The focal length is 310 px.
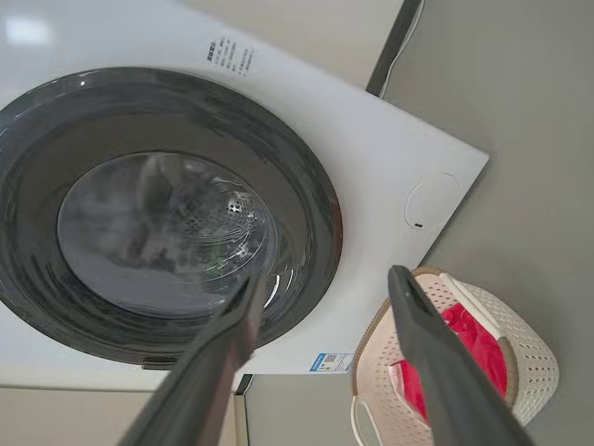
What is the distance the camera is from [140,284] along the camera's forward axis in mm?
530

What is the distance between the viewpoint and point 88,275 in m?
0.48

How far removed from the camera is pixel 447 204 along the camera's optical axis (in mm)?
553

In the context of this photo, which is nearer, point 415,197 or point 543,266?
point 543,266

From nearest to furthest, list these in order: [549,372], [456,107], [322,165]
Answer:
[549,372] < [322,165] < [456,107]

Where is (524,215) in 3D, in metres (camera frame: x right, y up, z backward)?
(0.351, 0.012, -0.443)

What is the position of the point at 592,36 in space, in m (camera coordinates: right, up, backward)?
(0.405, 0.258, -0.389)

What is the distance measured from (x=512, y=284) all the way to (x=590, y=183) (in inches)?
6.77

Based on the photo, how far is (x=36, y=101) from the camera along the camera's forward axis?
0.34m

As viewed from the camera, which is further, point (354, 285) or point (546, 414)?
point (354, 285)

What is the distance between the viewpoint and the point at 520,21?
51.2 centimetres

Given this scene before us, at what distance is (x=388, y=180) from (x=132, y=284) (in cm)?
46.1

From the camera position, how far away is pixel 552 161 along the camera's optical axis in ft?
1.37

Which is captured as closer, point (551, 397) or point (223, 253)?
point (551, 397)

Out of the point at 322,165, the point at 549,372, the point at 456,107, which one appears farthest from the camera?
the point at 456,107

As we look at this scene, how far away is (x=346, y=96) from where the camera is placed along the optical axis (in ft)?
1.44

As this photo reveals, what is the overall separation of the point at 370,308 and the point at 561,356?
0.34m

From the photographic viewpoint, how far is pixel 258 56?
39.7cm

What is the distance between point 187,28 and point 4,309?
52.3 centimetres

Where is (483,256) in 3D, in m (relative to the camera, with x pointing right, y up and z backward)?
(0.323, -0.058, -0.501)

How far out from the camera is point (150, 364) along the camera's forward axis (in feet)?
1.81

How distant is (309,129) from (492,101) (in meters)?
0.36

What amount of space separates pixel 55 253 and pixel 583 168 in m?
0.72
